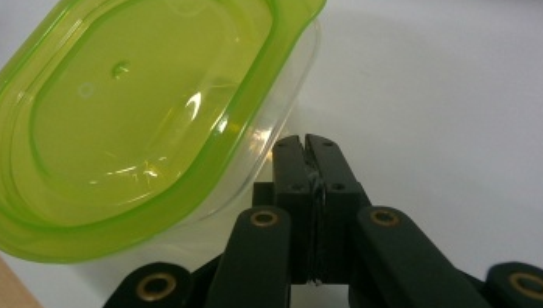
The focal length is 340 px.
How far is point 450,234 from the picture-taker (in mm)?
113

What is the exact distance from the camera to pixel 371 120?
13.6 cm

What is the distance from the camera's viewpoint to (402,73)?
0.459 feet

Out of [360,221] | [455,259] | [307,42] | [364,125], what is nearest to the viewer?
[360,221]

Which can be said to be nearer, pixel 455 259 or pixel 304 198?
pixel 304 198

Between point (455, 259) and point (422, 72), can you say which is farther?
point (422, 72)

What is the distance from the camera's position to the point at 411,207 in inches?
4.70

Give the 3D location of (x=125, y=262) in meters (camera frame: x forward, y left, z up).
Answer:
(0.131, 0.056, -0.041)

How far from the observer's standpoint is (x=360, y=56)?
0.149 meters

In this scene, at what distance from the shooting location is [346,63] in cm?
15.0

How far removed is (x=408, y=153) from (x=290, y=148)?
0.167 ft

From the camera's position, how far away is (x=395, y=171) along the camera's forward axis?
126 mm

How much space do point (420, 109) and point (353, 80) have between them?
0.030m

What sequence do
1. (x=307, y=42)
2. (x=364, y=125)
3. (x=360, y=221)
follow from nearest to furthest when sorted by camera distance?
(x=360, y=221) < (x=364, y=125) < (x=307, y=42)

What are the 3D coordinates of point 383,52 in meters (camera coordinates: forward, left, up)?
(0.147, -0.049, 0.045)

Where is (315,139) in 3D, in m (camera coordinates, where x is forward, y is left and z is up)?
(0.112, -0.014, 0.005)

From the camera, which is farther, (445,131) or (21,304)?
(21,304)

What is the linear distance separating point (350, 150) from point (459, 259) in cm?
5.2

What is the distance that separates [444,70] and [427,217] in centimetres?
6.1

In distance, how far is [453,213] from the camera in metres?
0.115

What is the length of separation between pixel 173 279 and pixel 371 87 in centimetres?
11.3

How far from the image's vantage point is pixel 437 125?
0.419 ft

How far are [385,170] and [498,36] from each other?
2.89 inches
